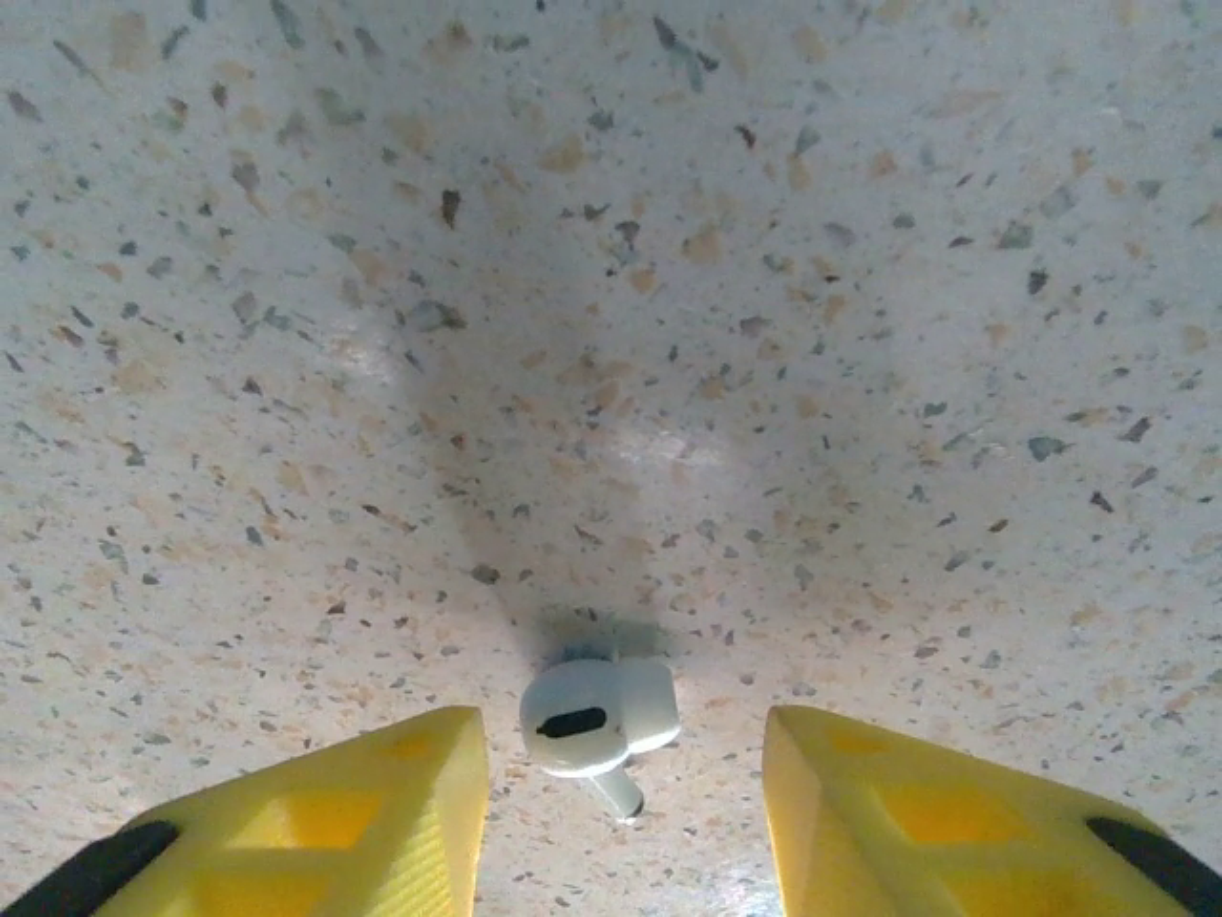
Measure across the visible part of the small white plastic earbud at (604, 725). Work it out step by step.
Actual size ≈ 1.8 cm
Endpoints: (527, 688), (652, 748)
Size in pixels = √((652 - 527)² + (748 - 688)²) = 139 px
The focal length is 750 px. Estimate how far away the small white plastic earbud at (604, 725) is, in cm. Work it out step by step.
Depth = focal length × actual size / size in pixels = 750 × 1.8 / 139 = 9.7 cm
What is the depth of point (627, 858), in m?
0.139
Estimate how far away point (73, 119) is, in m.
0.071
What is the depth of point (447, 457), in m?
0.090
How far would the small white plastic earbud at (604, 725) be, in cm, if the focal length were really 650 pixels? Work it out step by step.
Depth = focal length × actual size / size in pixels = 650 × 1.8 / 139 = 8.4 cm
